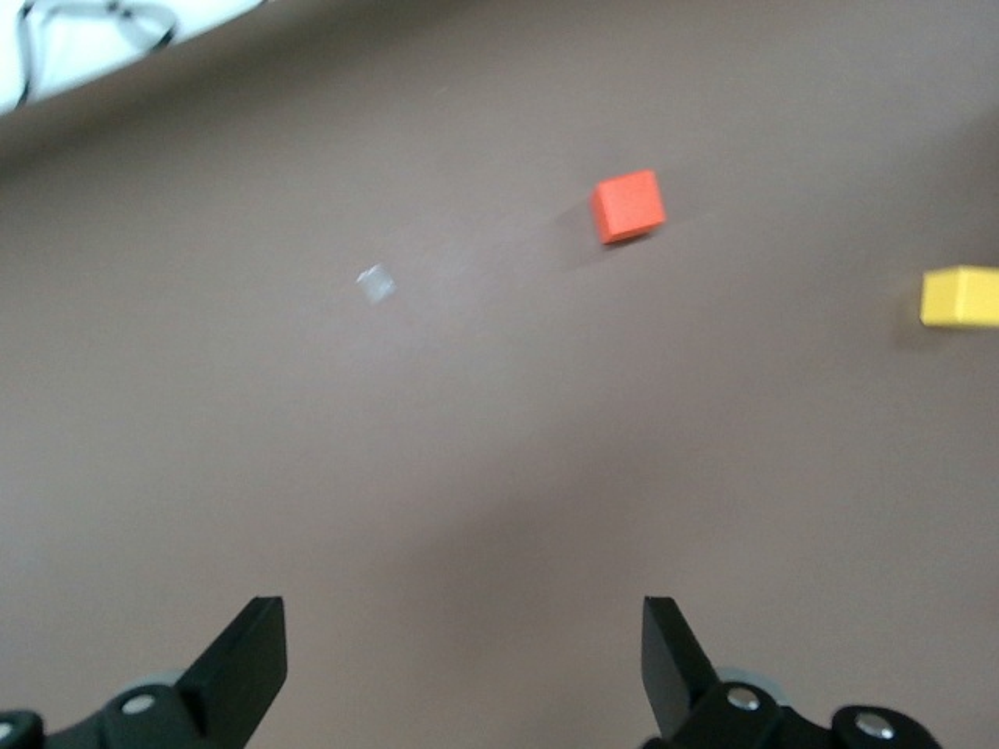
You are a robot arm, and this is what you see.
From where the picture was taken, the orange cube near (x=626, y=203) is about 547 millimeters away.
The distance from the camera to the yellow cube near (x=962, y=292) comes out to 561 millimeters.
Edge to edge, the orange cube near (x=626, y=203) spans 61 millimeters.
